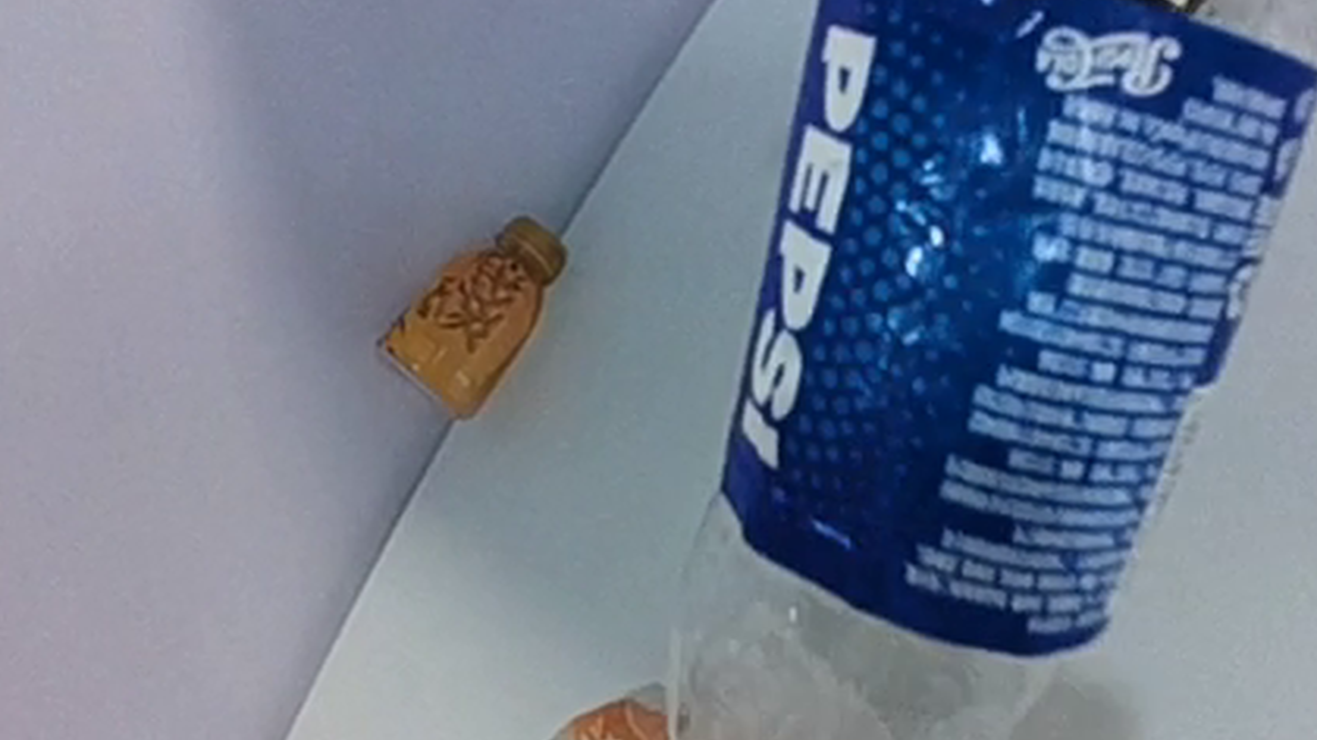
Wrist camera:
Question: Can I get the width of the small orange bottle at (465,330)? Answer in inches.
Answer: ~2.3 inches

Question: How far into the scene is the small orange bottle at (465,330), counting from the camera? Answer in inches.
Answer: ~22.5 inches

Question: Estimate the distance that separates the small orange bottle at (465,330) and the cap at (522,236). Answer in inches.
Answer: ~2.7 inches

